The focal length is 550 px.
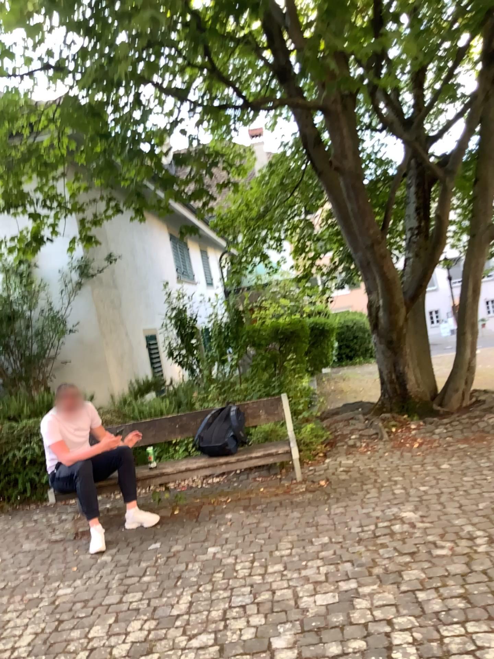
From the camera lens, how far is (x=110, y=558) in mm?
3725

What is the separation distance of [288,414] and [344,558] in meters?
1.68

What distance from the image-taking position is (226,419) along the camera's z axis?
4.68 m

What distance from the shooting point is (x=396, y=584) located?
8.93 feet

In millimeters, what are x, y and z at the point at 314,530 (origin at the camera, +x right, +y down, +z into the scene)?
(455, 1387, 3652)

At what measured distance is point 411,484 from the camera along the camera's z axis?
168 inches

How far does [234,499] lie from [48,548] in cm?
151

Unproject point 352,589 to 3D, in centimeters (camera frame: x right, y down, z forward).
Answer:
(53, 134, 274)

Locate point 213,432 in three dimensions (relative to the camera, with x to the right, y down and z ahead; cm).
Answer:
(-27, 93, 461)

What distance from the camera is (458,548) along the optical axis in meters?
3.03

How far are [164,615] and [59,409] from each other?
1.88m

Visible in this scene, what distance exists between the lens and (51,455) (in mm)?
4125

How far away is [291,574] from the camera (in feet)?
9.92

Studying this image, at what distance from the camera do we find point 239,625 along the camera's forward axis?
2561 mm

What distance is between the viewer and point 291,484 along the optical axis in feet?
15.9
